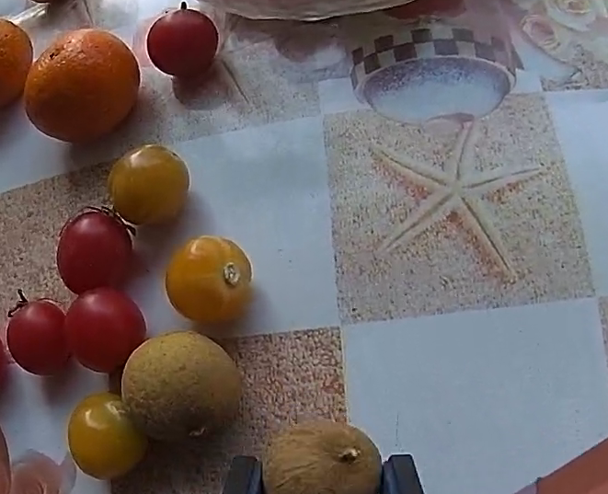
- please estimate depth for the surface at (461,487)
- 119 mm.
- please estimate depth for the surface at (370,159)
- 156 mm.
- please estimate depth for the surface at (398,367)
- 133 mm.
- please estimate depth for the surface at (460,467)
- 121 mm.
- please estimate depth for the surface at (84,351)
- 138 mm.
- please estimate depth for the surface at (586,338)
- 125 mm.
